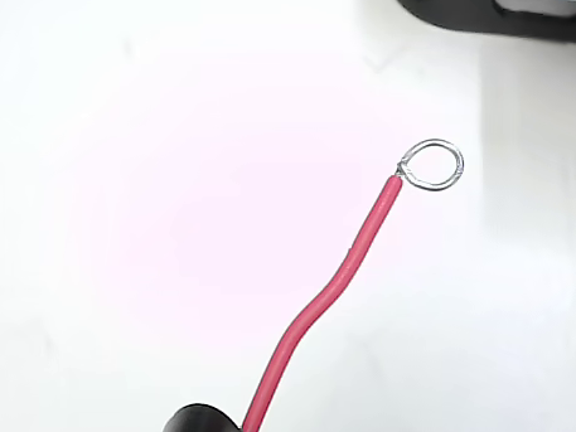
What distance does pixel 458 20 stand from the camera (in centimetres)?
34.8

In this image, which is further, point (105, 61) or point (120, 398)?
point (105, 61)

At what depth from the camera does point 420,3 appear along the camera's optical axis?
35.0cm

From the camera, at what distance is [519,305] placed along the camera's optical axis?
0.934 ft

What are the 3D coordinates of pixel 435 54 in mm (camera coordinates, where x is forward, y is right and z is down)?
(344, 59, -66)

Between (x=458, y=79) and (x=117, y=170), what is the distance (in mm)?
138

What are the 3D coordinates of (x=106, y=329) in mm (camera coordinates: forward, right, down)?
(295, -63, 39)

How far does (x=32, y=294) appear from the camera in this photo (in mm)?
305

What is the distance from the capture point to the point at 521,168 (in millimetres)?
312

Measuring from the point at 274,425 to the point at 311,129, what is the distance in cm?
11.6

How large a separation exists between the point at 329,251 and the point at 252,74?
0.285 ft

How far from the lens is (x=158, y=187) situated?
1.061 ft

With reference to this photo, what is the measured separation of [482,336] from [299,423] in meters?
0.067

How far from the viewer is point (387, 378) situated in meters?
0.276

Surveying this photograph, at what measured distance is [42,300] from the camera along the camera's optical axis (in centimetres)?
30.4

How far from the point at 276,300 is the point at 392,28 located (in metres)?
0.131

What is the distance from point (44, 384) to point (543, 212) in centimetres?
18.7

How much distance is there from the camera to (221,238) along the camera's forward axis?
0.309 meters

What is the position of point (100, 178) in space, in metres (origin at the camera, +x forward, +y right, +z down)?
(0.328, -0.072, -0.015)

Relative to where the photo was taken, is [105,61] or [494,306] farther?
[105,61]

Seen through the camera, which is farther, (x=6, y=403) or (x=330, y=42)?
(x=330, y=42)
